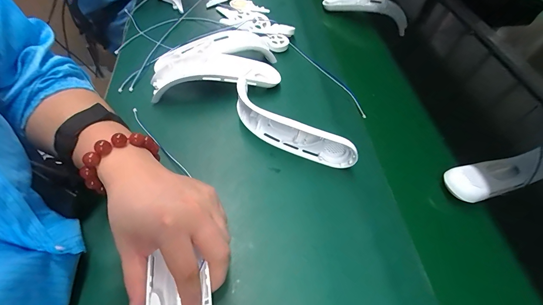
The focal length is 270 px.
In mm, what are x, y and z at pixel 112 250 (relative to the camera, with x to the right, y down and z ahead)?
(-167, 103, 286)

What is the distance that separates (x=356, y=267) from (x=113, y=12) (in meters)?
0.934

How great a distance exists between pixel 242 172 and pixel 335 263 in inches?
6.45

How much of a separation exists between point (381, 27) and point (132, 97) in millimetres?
563

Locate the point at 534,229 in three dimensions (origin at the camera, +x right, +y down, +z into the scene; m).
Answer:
(0.514, 0.152, 0.533)

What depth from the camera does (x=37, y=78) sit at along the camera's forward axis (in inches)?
11.07

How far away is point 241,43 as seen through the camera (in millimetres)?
468

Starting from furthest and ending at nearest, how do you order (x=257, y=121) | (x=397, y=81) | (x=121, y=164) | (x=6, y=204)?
(x=397, y=81)
(x=257, y=121)
(x=121, y=164)
(x=6, y=204)

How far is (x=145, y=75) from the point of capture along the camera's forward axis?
1.407 feet

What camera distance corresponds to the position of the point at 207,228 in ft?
0.774

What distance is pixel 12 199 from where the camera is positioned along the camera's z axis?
0.181 metres

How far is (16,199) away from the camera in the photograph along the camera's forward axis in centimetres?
18.3

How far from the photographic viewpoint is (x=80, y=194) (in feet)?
0.923

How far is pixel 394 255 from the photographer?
0.302 meters

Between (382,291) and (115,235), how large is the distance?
26.7 centimetres

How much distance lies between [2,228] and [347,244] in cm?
30.8

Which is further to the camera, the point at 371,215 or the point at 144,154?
the point at 371,215

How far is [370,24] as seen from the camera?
61.9 cm

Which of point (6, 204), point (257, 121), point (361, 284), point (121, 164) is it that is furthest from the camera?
point (257, 121)

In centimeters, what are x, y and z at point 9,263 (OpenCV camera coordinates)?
(-18.0, 7.6, 18.7)

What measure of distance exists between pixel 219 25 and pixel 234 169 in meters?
0.314

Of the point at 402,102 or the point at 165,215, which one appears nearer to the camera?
the point at 165,215

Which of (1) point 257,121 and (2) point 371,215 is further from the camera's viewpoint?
(1) point 257,121
